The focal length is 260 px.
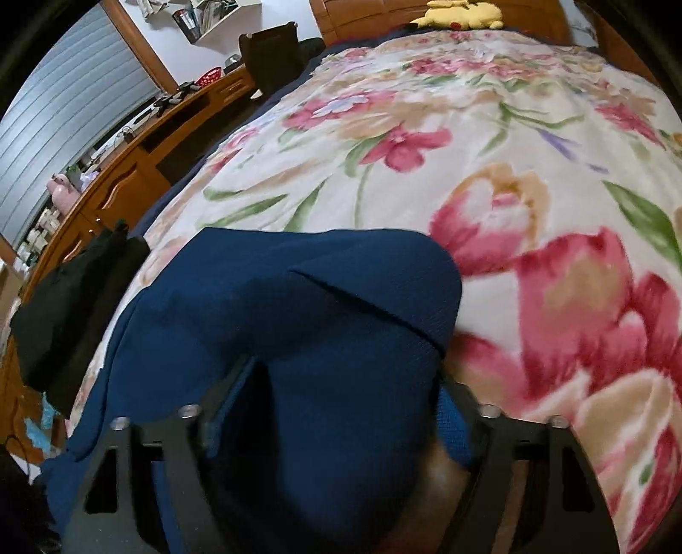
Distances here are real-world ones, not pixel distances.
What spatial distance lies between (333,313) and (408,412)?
0.158 feet

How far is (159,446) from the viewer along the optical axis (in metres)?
0.054

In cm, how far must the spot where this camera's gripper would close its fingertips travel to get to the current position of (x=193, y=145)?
132.9

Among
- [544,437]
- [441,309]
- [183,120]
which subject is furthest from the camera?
[183,120]

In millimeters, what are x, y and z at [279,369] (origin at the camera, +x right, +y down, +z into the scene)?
(-26, 31, 105)

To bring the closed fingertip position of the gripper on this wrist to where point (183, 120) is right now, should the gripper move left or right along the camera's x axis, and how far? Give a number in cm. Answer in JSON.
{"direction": "left", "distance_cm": 75.3}

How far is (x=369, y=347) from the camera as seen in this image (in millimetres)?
99

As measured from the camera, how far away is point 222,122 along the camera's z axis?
3.500ft

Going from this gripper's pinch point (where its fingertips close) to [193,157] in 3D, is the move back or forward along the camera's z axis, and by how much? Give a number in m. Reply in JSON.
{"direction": "forward", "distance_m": 0.867}

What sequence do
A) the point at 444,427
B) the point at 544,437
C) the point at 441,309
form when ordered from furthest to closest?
the point at 441,309
the point at 444,427
the point at 544,437

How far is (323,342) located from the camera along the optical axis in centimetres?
10.5

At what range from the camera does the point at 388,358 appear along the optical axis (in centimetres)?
9.6

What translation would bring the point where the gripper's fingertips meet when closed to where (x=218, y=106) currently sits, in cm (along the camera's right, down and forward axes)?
(-62.1, -98.3, 86.4)

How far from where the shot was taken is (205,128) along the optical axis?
39.35 inches

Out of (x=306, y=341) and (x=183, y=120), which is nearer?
(x=306, y=341)

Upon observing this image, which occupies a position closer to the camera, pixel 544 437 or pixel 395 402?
pixel 544 437

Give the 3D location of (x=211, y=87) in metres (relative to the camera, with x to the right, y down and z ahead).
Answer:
(-0.657, -1.041, 0.916)

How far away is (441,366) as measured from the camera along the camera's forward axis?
9.6cm

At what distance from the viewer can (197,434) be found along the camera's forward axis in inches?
2.48

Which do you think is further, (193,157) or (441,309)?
(193,157)

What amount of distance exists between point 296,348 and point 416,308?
50mm

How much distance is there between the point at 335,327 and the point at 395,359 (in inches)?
1.05

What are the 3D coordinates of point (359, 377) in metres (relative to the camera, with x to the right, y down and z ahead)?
(0.006, 0.030, 0.094)

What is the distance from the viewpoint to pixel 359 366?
0.096 m

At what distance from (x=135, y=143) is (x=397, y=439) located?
4.177ft

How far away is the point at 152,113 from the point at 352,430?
5.293 ft

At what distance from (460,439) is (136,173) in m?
1.207
